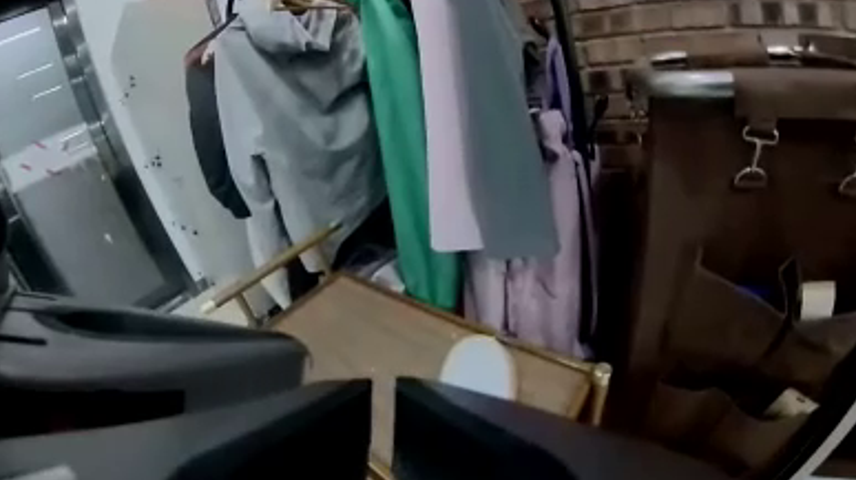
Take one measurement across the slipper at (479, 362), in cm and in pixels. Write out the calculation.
Actual span ≈ 10.4 cm
Opposite edges: (448, 355), (515, 372)
Span in the image = √((515 - 448)² + (372 - 355)²) = 69 px
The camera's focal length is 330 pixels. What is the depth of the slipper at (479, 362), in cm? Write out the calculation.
Depth = focal length · actual span / span in the image = 330 · 10.4 / 69 = 49.7 cm
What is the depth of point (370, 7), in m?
0.456
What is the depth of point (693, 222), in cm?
27.3
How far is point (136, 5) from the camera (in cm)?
119.9
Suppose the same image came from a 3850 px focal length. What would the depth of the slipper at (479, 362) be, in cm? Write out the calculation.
Depth = focal length · actual span / span in the image = 3850 · 10.4 / 69 = 580.3 cm
